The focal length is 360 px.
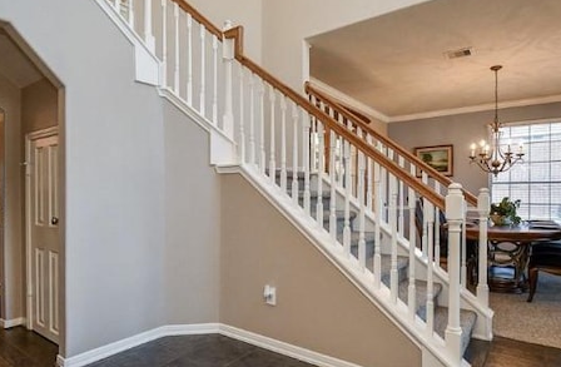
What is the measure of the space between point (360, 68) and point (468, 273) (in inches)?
114

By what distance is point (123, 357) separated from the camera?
2528 millimetres

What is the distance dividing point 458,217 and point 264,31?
3229mm

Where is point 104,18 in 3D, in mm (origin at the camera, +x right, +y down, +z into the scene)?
(-1247, -1170, 2587)

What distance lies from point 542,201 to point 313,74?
4.40 meters

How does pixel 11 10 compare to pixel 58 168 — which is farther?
pixel 58 168

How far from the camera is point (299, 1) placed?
393cm

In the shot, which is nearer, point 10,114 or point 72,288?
point 72,288

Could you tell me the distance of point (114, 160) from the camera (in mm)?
2621

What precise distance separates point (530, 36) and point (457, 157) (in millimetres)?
3320

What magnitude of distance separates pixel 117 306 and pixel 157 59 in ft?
6.24

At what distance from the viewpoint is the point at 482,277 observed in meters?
2.90

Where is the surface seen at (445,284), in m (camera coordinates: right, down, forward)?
(1.30, 0.80, 2.87)

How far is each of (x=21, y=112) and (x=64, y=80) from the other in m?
1.23

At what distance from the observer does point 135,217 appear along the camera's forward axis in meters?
2.73

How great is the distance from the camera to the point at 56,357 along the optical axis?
8.26 feet

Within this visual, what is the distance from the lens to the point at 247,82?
3.02 m

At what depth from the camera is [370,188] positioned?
2.97m

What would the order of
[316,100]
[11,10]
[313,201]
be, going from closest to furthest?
1. [11,10]
2. [313,201]
3. [316,100]

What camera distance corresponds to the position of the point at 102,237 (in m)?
2.54

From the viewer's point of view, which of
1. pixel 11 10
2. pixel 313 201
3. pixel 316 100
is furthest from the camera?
pixel 316 100

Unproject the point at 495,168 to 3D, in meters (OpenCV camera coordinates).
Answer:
(2.99, -0.21, 5.08)

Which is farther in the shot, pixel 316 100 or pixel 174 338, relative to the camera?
pixel 316 100
